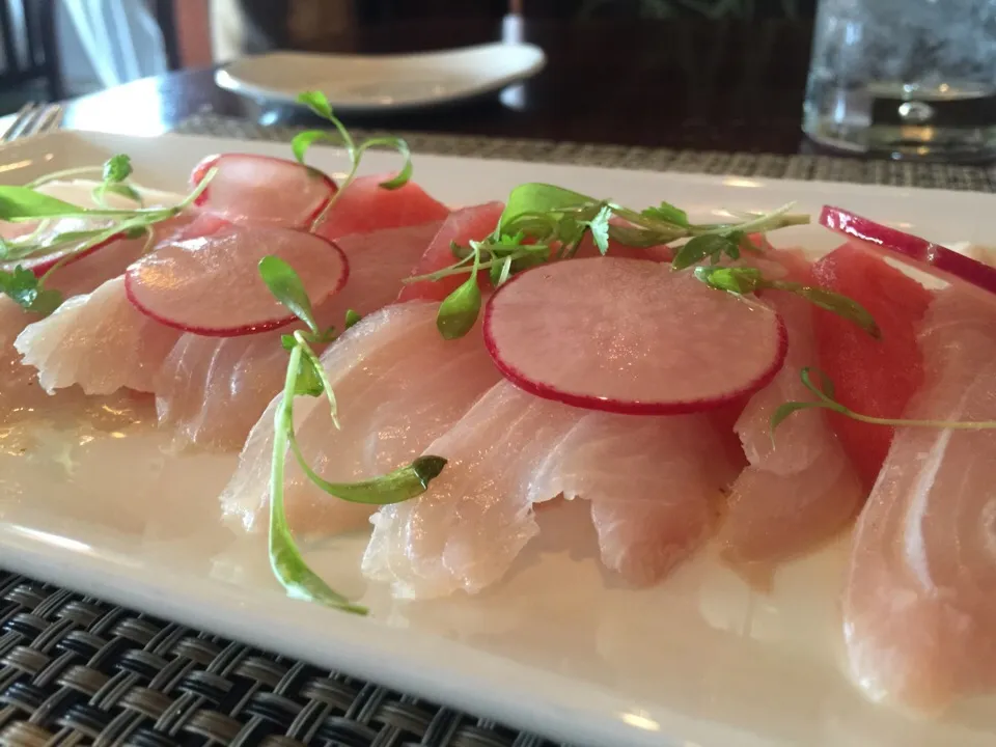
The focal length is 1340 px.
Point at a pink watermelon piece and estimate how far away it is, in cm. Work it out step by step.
Location: (866, 355)
Endpoints: (866, 249), (873, 483)
Size in the image = √((873 − 866)² + (483 − 249)²) = 234 px
Actual size ≈ 2.6 cm
Depth = focal length × actual size ÷ size in the image = 1340 × 2.6 ÷ 234 = 14.9 cm
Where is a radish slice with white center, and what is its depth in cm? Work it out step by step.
Location: (631, 337)
Endpoints: (483, 323), (784, 354)
Size in the image = √((784 − 483)² + (354 − 323)²) = 303 px
Actual size ≈ 3.2 cm
Depth = focal length × actual size ÷ size in the image = 1340 × 3.2 ÷ 303 = 14.2 cm
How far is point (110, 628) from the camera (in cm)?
13.5
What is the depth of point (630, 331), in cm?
14.2
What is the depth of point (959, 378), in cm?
14.2
